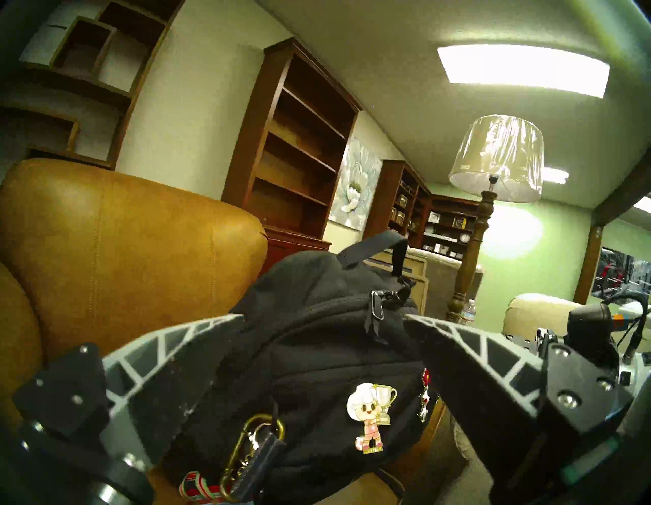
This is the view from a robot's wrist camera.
**What's the z-distance of point x=383, y=57 from the camera?
[a] 190 centimeters
[b] 274 centimeters**
[a] 190 centimeters

**Give the depth of point x=408, y=84 relative to the camera.
[a] 413 centimeters
[b] 218 centimeters**
[b] 218 centimeters

**Report the depth value at point x=90, y=359.
[a] 2 centimeters
[b] 5 centimeters**
[b] 5 centimeters

**depth check: point x=335, y=214 vs point x=344, y=92, which is farther
[a] point x=344, y=92
[b] point x=335, y=214**
[b] point x=335, y=214

**Given point x=219, y=146 and point x=542, y=152, return the one farther from the camera.
[a] point x=219, y=146
[b] point x=542, y=152**
[a] point x=219, y=146

**Give an estimate of the distance between point x=408, y=84 and point x=344, y=92.
[a] 106 centimeters
[b] 68 centimeters**
[b] 68 centimeters

